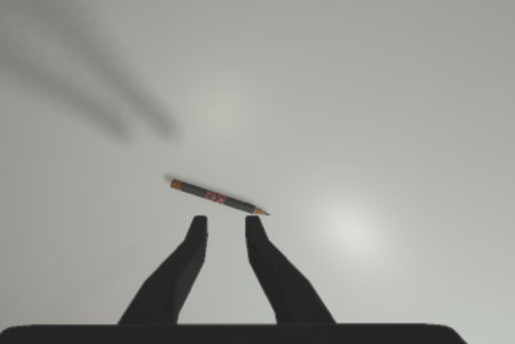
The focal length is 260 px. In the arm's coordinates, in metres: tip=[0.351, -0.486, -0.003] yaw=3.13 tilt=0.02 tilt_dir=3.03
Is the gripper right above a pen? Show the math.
Pen: at (216, 197)
Where the gripper would land: (224, 189)
Gap right in the image ≈ -0.006 m
Gap up in the image ≈ -0.004 m
Image right, in the arm's axes = (cos(yaw), sin(yaw)) = (cos(3.13), sin(3.13)) = (-1.000, 0.012)
Image up, in the arm's axes = (-sin(yaw), cos(yaw)) = (-0.012, -1.000)
Move = gap right × image right + gap up × image up = -0.006 × (-1.000, 0.012) + (-0.004) × (-0.012, -1.000) = (0.006, 0.004) m
Target = tip + move = (0.351, -0.486) + (0.006, 0.004) = (0.357, -0.482) m
Length of the move = √(0.006² + 0.004²) = 0.007 m
Lined up (within 0.02 m)? 0.007 < 0.02, so yes
